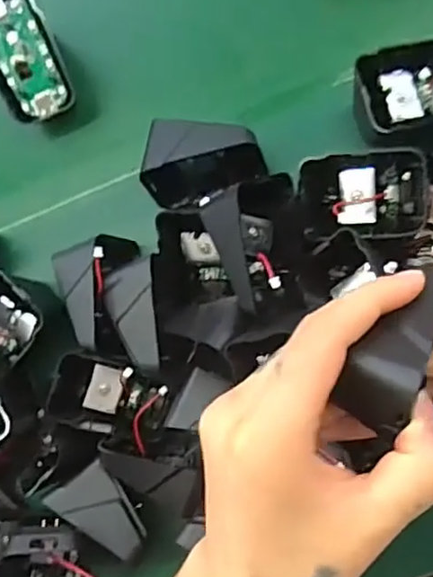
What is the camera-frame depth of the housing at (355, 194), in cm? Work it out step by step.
Opposite edges: (297, 194), (429, 194)
Physical span across the line of sight ~ 7.1 cm
Span in pixels = 429 - 297 = 132 px
Focal length ~ 610 px
Depth = focal length * physical span / span in pixels = 610 * 7.1 / 132 = 32.8 cm
